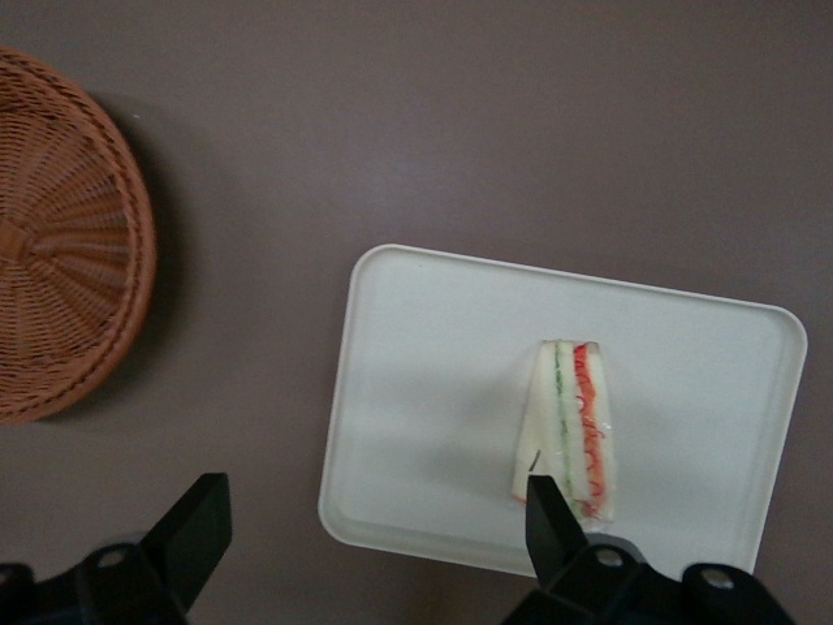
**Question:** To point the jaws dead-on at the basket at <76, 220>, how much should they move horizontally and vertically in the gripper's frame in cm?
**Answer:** 27.7 cm left; 9.1 cm up

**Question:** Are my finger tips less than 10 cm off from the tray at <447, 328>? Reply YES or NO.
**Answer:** NO

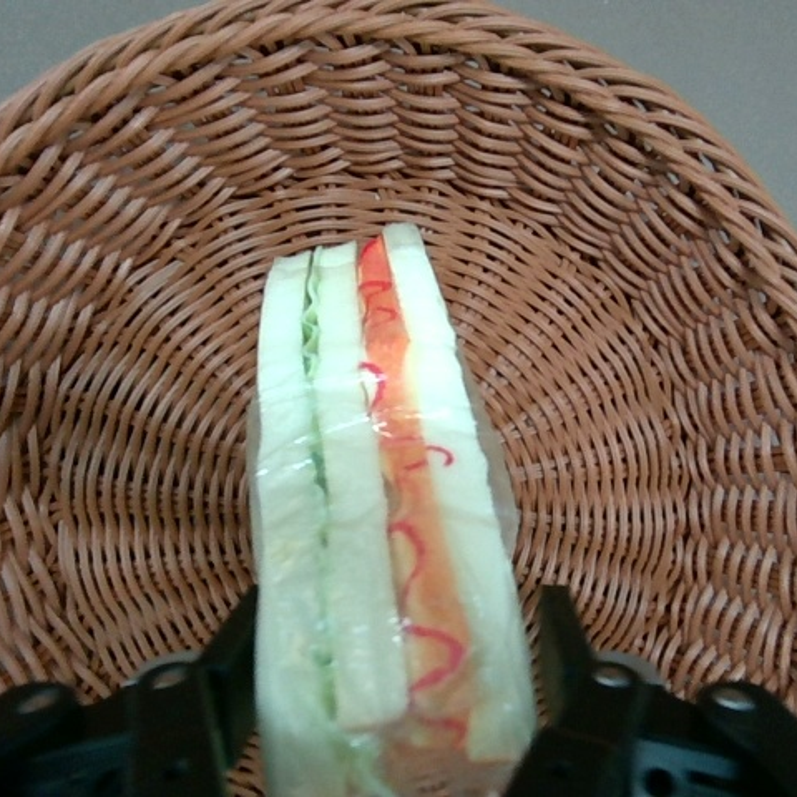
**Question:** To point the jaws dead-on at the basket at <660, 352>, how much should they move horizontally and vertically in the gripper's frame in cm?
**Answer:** 8.1 cm right; 6.0 cm up

